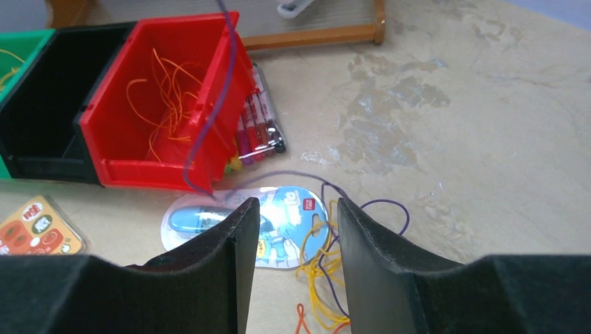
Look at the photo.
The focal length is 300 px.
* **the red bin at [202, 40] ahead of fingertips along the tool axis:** 235 mm
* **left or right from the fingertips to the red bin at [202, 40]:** left
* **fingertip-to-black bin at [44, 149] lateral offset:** left: 294 mm
